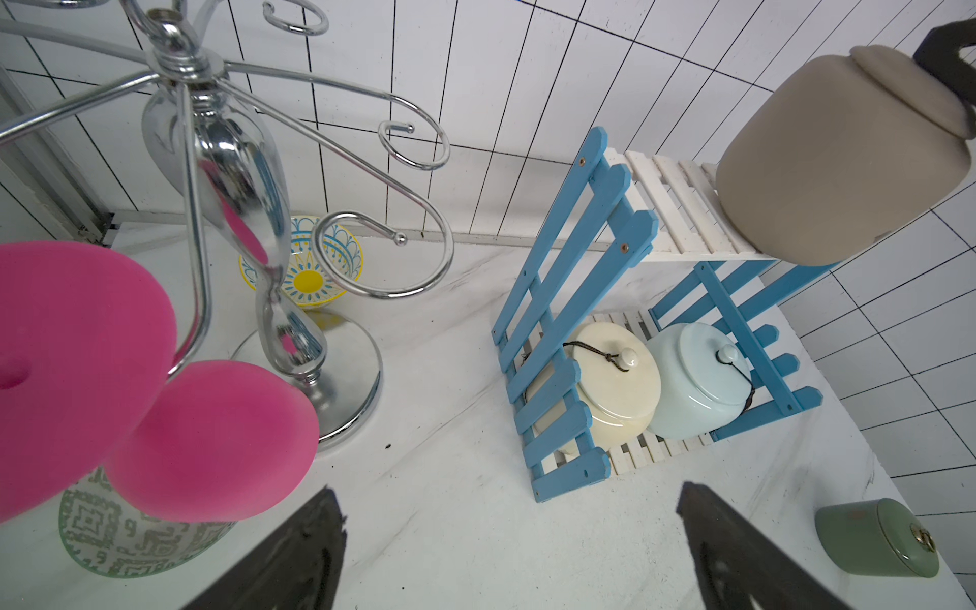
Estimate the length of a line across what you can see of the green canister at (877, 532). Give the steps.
True span ≈ 9.2 cm
Edges: (876, 576), (878, 499)
Apparent span = sqrt((878 - 876)^2 + (576 - 499)^2) = 77 px
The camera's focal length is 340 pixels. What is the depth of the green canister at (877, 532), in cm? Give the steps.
Depth = focal length * true span / apparent span = 340 * 9.2 / 77 = 40.6 cm
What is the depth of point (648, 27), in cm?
36.6
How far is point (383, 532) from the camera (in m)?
0.322
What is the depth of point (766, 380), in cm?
41.0
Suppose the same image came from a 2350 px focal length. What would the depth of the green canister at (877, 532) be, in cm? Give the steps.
Depth = focal length * true span / apparent span = 2350 * 9.2 / 77 = 280.8 cm
